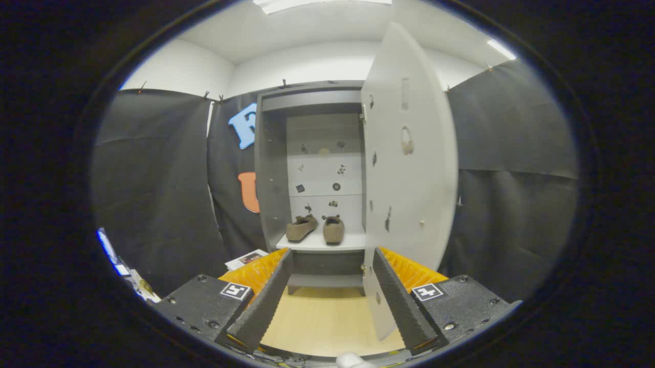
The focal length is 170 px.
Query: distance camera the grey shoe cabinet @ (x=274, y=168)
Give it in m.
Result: I'd estimate 0.610 m.
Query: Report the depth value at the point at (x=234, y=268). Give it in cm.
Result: Approximately 62.0 cm.
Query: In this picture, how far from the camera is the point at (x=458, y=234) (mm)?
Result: I'd say 912 mm.
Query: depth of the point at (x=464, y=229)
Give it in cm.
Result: I'd say 85.4 cm.
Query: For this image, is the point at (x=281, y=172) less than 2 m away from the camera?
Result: yes
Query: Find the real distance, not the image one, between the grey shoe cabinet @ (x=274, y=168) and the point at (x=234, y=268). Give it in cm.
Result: Best guess: 61.5 cm.
